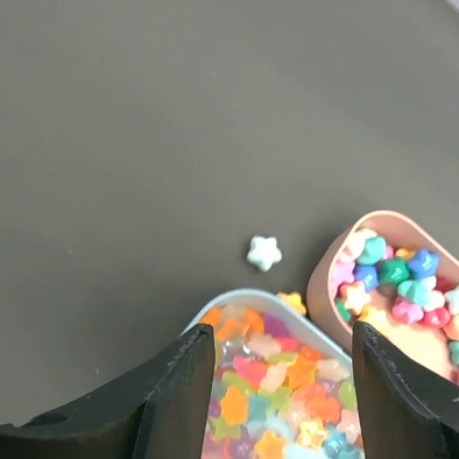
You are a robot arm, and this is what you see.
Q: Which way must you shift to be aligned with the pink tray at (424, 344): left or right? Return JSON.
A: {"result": "right"}
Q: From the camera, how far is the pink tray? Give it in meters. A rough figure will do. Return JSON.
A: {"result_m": 0.35}
